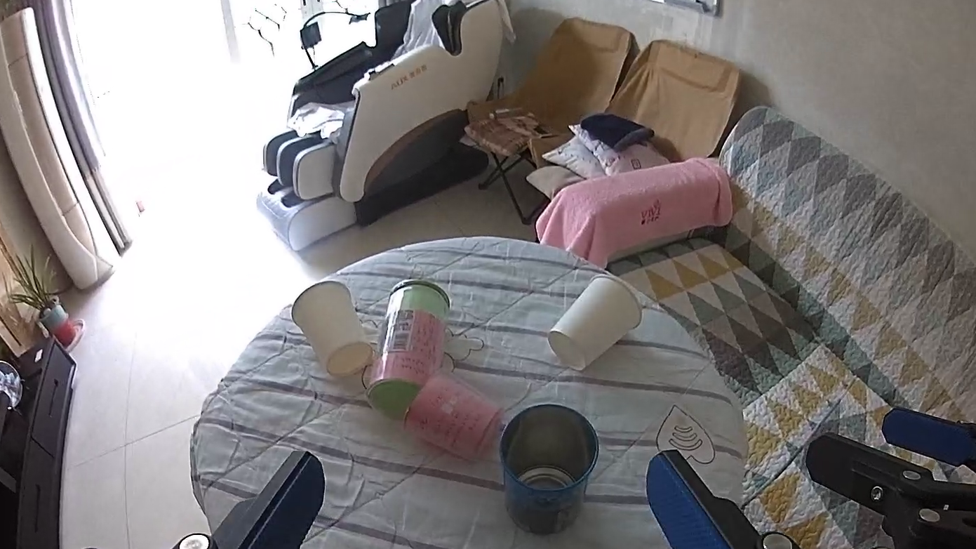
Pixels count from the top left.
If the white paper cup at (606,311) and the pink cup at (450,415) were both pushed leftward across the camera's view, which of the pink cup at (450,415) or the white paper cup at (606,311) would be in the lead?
the pink cup
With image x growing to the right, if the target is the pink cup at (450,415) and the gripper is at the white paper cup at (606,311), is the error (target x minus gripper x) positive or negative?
negative
